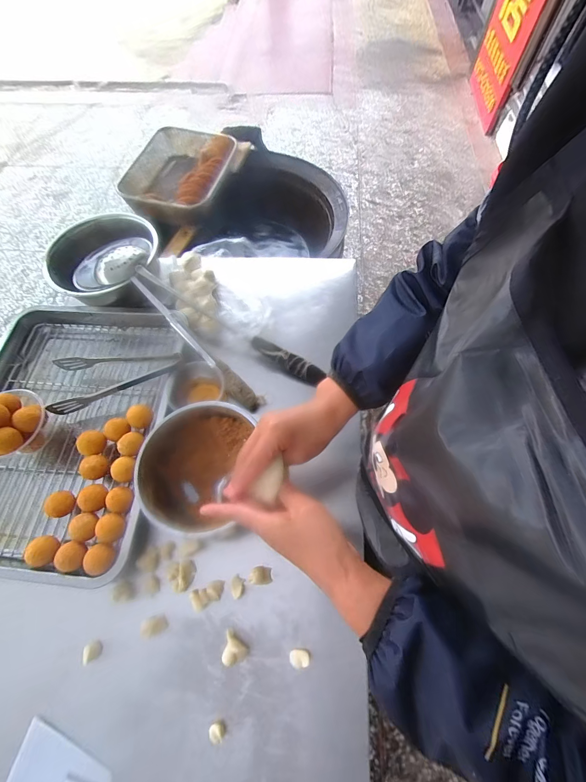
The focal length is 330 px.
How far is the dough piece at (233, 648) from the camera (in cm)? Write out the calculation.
Edges: (230, 629), (230, 667)
Actual size ≈ 4.7 cm
Size in pixels = 667 - 629 = 38 px
Distance = focal length * actual size / size in pixels = 330 * 4.7 / 38 = 40.8 cm
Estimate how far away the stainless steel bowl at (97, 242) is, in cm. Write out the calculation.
Edges: (44, 260), (157, 260)
Actual size ≈ 21.2 cm
Size in pixels = 157 - 44 = 113 px
Distance = focal length * actual size / size in pixels = 330 * 21.2 / 113 = 61.9 cm
